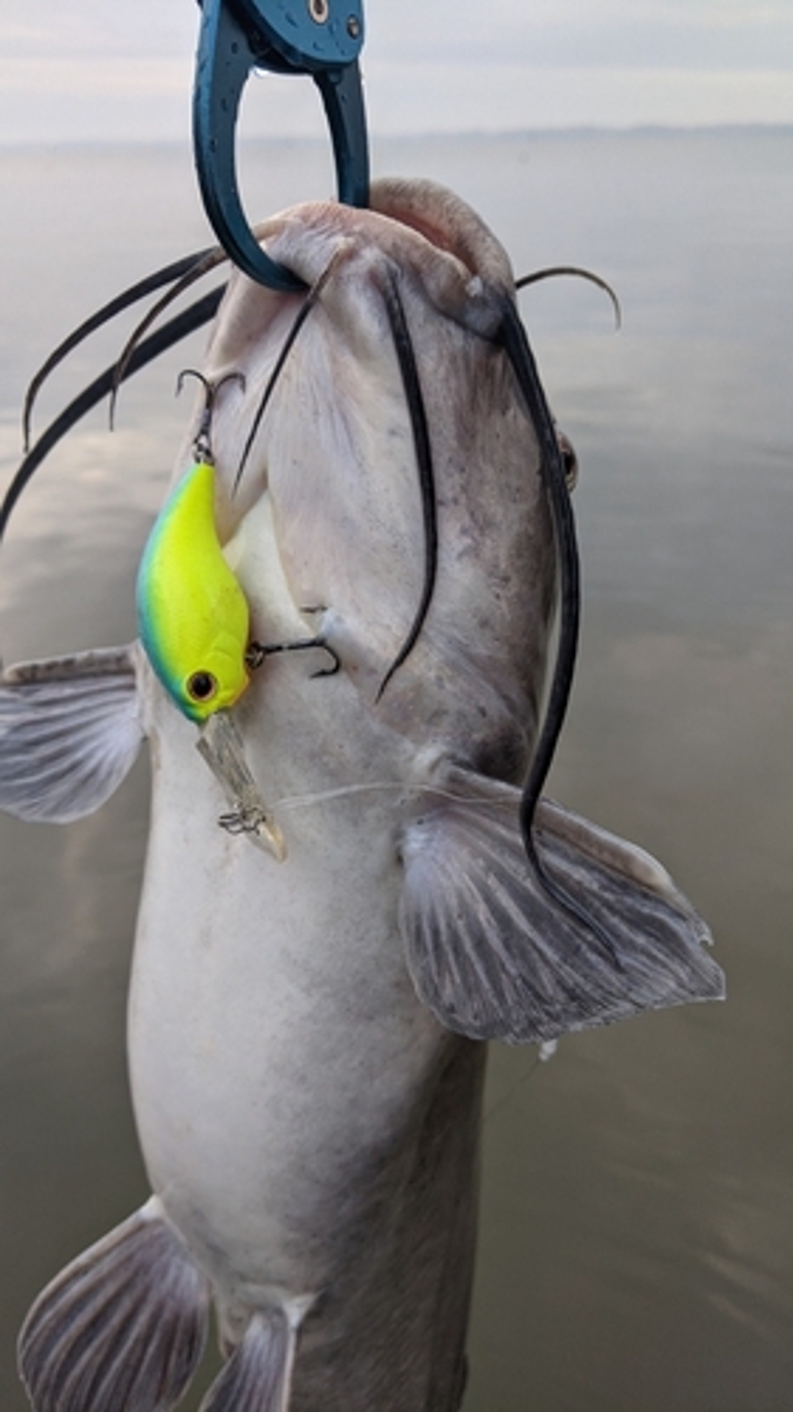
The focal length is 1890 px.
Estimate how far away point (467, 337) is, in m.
0.341
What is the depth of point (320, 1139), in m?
0.396
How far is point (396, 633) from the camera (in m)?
0.353
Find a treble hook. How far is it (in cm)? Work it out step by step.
Position in the image: (207, 408)
Edge pixels: (204, 461), (207, 379)
Span in the image = sqrt((207 - 204)^2 + (461 - 379)^2) = 82 px
Physical span ≈ 1.5 cm
Depth = focal length * physical span / span in the image = 1890 * 1.5 / 82 = 34.6 cm
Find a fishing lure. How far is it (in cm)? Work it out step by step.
Position in the image: (193, 594)
Edge pixels: (184, 374), (198, 724)
Span in the image = sqrt((198 - 184)^2 + (724 - 374)^2) = 350 px
Physical span ≈ 6.2 cm
Depth = focal length * physical span / span in the image = 1890 * 6.2 / 350 = 33.5 cm
